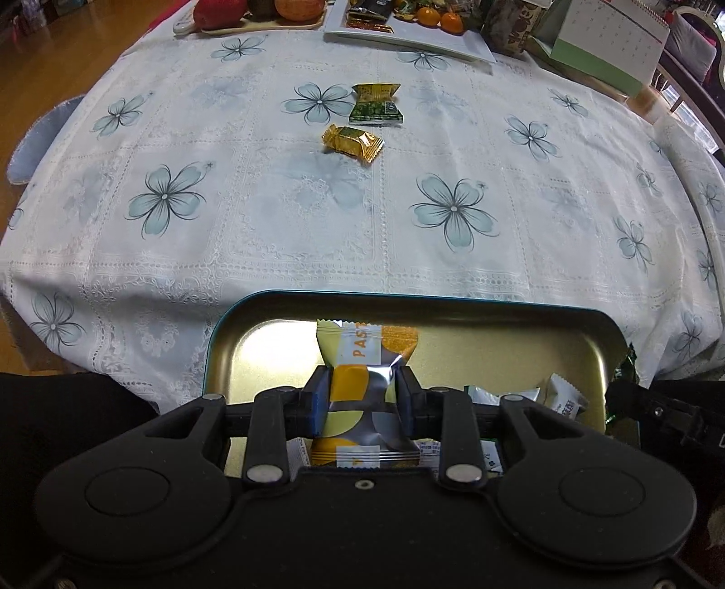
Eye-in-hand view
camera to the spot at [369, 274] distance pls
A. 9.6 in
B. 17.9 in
A.

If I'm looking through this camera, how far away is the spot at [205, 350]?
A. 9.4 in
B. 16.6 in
A.

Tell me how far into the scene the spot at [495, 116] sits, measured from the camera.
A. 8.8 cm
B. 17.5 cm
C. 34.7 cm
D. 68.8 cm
C.

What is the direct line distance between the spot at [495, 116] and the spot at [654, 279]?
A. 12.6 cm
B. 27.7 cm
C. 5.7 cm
B.

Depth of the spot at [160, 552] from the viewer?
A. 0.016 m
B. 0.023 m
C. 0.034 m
C.

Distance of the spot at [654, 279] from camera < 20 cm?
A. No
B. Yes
A.

